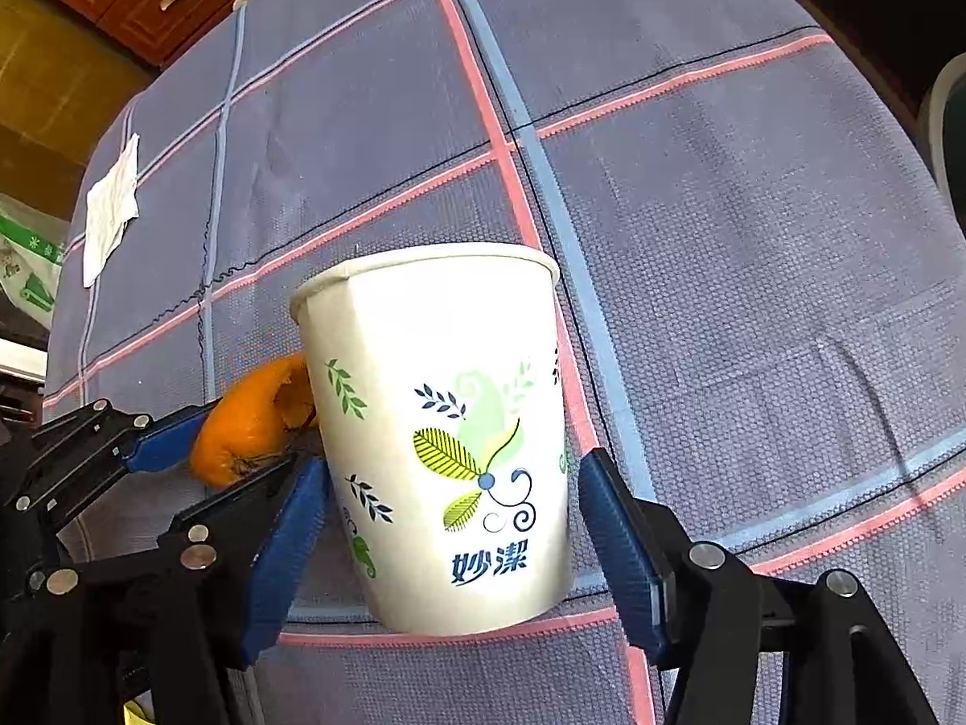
In this image, the depth of the paper cup is roughly 98mm.
The physical width of the paper cup comes out to 53mm.
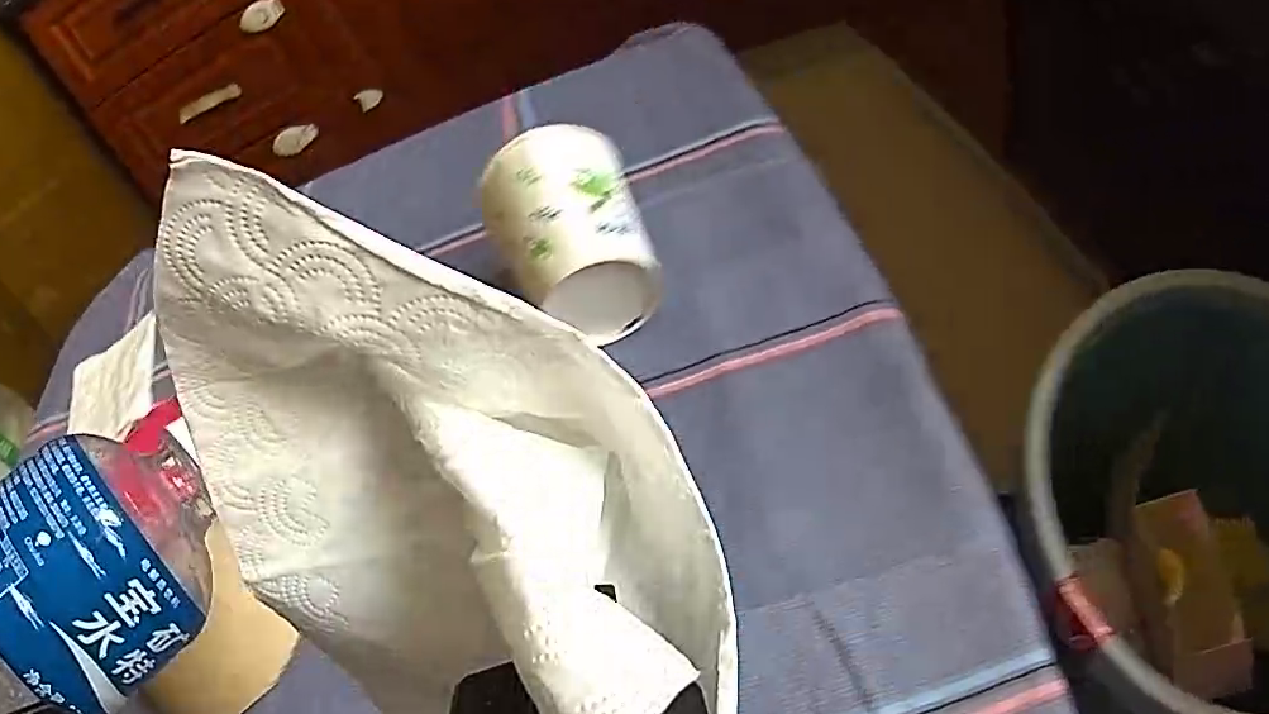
In this image, the depth of the white paper cup located at [566, 225] is roughly 311mm.
The physical width of the white paper cup located at [566, 225] comes out to 60mm.
